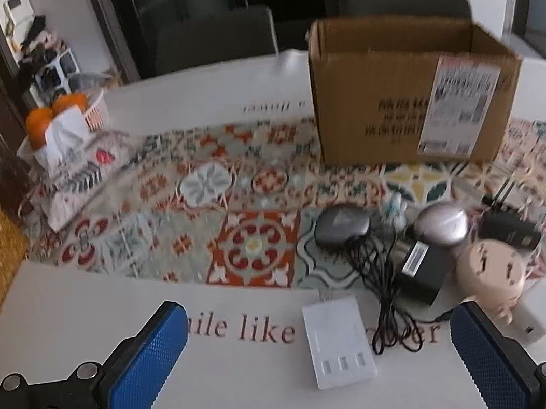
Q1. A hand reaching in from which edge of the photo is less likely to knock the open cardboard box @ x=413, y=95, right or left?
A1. left

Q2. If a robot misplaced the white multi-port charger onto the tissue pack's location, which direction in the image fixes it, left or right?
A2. right

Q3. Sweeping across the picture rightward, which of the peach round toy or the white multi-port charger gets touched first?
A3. the white multi-port charger

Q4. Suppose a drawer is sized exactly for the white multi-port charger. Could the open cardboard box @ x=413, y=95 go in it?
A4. no

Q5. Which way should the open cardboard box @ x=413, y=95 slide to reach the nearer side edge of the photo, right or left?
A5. right

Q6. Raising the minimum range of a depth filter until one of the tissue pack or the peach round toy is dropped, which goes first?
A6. the peach round toy

